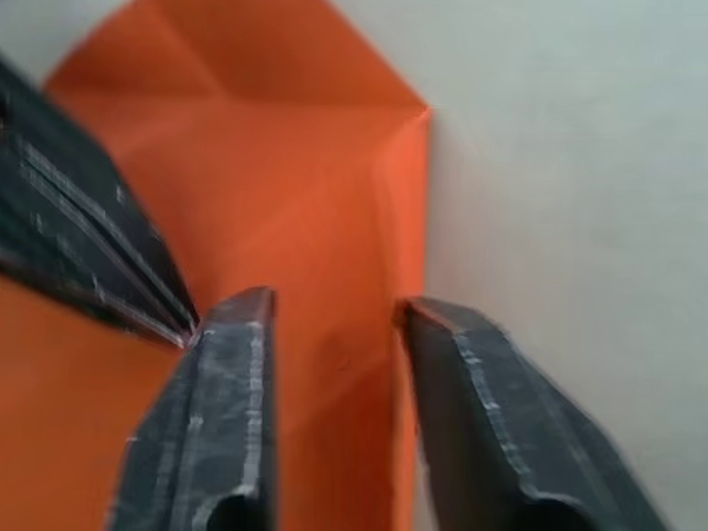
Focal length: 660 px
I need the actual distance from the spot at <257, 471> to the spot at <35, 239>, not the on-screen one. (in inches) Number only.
2.8
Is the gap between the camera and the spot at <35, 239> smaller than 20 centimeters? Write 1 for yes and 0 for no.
1
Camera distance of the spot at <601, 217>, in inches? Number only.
5.0
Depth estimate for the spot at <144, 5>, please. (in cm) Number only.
16.6
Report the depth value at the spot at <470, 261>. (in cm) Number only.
13.0
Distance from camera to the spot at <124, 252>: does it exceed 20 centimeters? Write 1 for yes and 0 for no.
0
